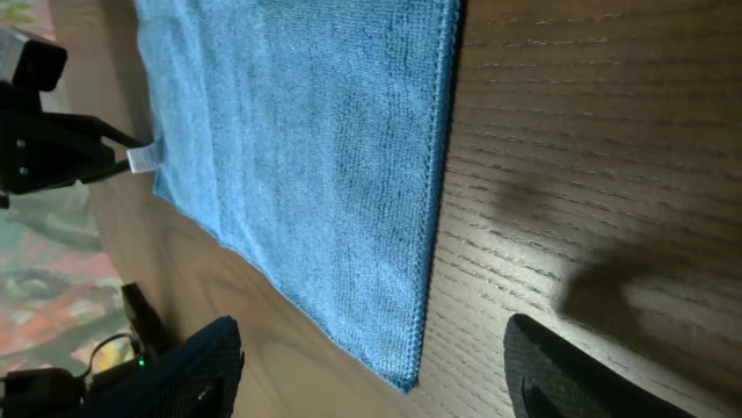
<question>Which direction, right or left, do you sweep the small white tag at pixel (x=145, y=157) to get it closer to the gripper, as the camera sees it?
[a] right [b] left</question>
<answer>[a] right</answer>
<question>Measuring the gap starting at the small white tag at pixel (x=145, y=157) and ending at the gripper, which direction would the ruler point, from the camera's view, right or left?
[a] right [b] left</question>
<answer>[a] right</answer>
